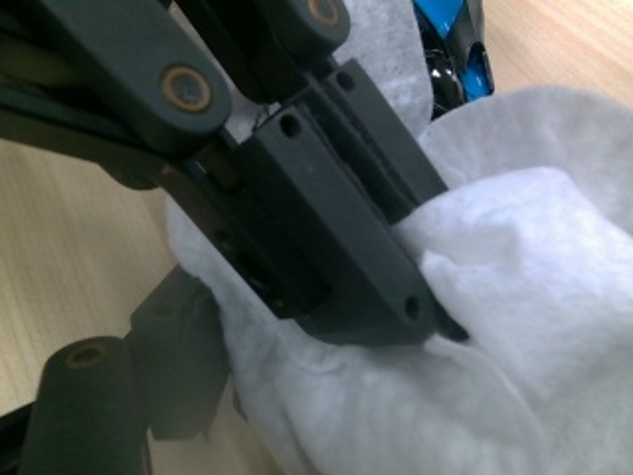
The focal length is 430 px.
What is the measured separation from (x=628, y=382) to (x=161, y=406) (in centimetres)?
7.0

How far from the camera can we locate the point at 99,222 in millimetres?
129

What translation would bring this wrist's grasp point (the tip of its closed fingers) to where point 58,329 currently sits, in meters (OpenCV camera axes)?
(-0.082, 0.017, 0.002)

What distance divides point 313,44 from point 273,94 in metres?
0.013

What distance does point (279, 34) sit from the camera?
6.4cm

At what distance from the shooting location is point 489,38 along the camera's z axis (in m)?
0.160

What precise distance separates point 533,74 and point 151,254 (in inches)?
5.56

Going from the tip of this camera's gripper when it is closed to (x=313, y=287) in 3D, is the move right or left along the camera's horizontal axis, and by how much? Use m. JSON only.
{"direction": "left", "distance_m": 0.017}

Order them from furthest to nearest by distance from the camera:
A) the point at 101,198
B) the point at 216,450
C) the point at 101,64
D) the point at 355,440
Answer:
the point at 101,198 → the point at 216,450 → the point at 355,440 → the point at 101,64

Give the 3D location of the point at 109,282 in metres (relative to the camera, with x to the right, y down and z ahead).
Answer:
(-0.055, 0.012, 0.119)

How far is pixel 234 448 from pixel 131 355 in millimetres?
39

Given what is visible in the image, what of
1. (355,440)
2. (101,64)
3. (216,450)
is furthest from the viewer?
(216,450)

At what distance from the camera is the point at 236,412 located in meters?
0.097

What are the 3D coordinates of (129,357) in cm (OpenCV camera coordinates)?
(-2.9, 1.9, 7.0)

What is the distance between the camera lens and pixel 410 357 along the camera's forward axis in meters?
0.061

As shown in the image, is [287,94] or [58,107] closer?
[58,107]

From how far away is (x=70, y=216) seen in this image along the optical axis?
13.1 cm

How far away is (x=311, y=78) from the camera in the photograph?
0.220 ft

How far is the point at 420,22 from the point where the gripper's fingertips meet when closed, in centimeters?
6.9

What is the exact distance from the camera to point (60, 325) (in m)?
0.114

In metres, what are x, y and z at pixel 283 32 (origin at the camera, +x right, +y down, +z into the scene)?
(-0.005, -0.030, 0.063)

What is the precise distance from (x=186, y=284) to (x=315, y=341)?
2.9cm

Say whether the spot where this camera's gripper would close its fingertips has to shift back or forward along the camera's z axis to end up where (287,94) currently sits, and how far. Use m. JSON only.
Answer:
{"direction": "back", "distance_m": 0.041}

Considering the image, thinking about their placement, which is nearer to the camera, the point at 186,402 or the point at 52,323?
the point at 186,402

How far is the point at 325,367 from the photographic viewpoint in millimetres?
70

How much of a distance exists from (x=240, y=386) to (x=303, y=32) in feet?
0.211
